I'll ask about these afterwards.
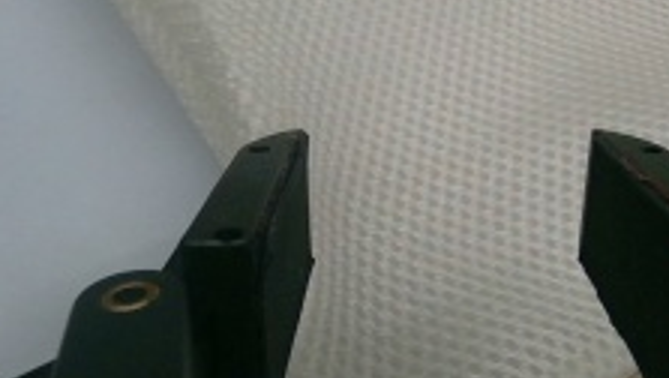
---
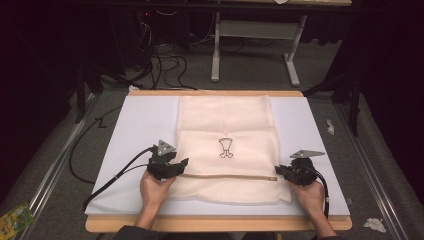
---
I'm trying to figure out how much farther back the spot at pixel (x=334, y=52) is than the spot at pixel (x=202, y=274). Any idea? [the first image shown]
Estimated 3.9 in.
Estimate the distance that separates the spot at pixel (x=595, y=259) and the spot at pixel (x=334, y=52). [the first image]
3.9 in
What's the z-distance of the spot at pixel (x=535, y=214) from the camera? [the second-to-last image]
The spot at pixel (x=535, y=214) sits about 6.3 in away.
